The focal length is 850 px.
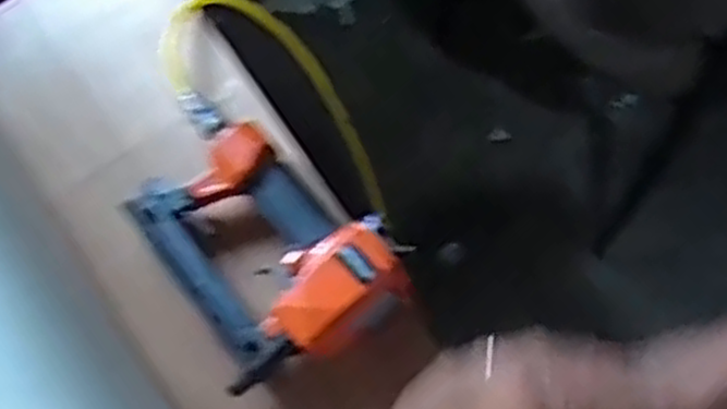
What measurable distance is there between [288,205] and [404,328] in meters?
0.137

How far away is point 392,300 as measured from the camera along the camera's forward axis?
61.6 cm

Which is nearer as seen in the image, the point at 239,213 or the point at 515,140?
the point at 239,213

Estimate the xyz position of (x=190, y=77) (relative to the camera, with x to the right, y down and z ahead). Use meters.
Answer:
(-0.154, -0.112, 0.758)

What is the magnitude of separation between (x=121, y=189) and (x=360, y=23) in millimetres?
997

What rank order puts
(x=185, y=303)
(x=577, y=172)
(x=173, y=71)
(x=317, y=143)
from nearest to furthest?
(x=185, y=303)
(x=173, y=71)
(x=317, y=143)
(x=577, y=172)

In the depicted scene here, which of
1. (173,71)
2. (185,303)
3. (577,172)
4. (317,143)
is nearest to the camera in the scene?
(185,303)

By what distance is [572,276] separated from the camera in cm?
137.3

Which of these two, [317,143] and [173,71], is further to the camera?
[317,143]

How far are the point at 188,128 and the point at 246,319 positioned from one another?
0.595 ft

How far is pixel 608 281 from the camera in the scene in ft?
4.411

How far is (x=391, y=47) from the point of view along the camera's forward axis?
1.626m

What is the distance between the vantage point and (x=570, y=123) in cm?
136.2

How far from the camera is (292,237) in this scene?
66.8 cm

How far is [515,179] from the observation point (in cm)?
141.0

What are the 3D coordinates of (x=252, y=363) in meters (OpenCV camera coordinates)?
(-0.080, 0.114, 0.613)

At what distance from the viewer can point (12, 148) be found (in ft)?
2.404

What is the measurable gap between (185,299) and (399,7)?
1047 mm

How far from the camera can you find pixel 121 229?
689 millimetres

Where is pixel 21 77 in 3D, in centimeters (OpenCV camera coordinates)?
(-30.8, -11.4, 76.9)

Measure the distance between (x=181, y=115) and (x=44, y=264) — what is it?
229mm

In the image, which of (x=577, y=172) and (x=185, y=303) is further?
(x=577, y=172)

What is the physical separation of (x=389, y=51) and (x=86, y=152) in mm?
982
